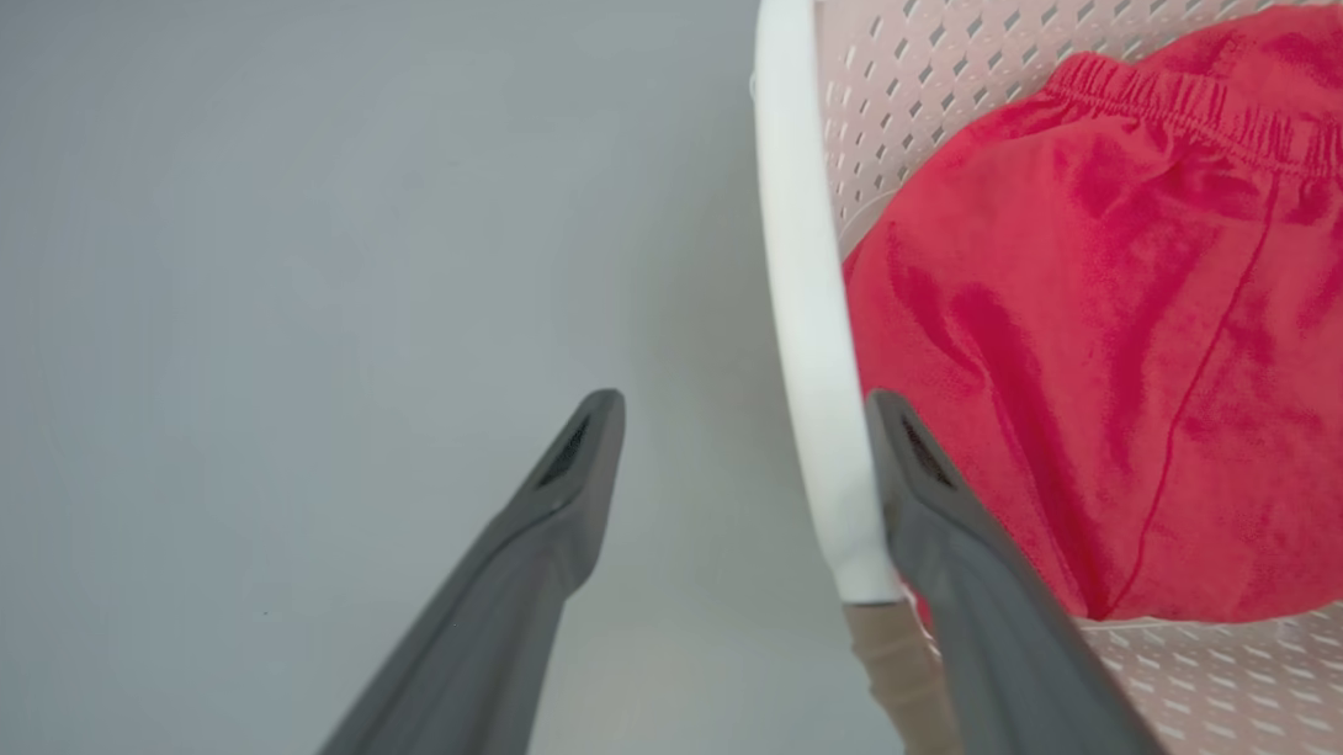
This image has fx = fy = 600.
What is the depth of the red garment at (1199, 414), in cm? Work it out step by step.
Physical span ≈ 17.3 cm
Edges: (1161, 50), (1222, 620)
Span in the image = √((1222 - 1161)² + (620 - 50)²) = 573 px
Distance = focal length × physical span / span in the image = 600 × 17.3 / 573 = 18.1 cm
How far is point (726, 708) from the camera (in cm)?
21.9
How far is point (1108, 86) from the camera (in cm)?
18.2
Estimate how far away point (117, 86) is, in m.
0.287
